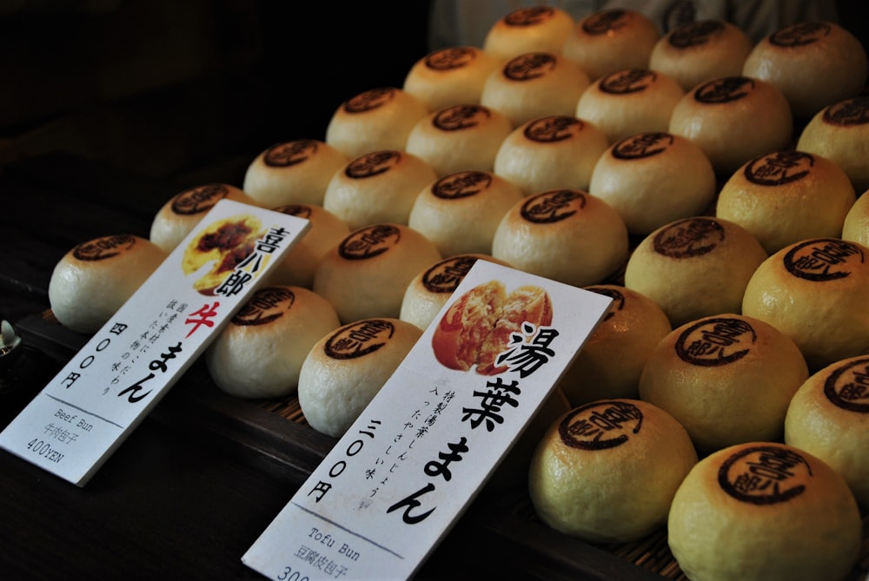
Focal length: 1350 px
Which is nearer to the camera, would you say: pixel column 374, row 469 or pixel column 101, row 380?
pixel column 374, row 469
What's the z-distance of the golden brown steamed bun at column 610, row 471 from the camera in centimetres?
73.3 cm
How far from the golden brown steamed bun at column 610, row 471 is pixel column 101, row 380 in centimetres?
35.0 cm
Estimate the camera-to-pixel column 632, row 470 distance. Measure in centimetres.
73.4 cm
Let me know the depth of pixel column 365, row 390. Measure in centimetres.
81.9 cm
